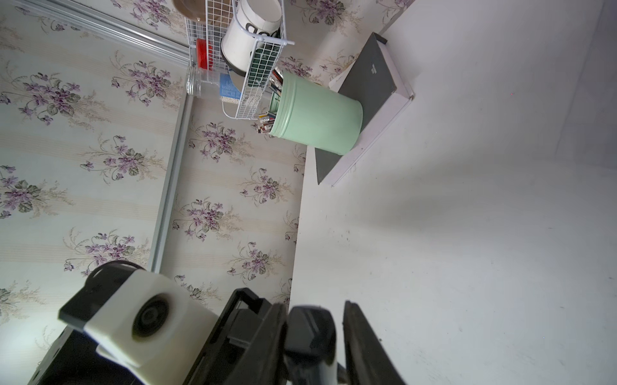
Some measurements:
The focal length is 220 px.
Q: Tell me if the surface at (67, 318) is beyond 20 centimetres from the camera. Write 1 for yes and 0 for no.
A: 0
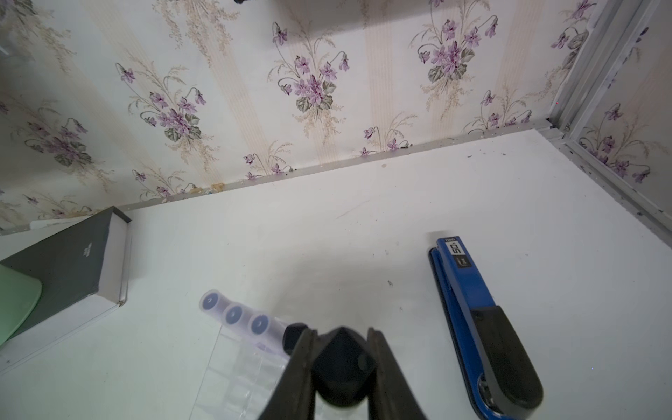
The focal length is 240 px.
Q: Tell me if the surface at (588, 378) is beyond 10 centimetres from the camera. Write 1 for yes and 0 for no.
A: 1
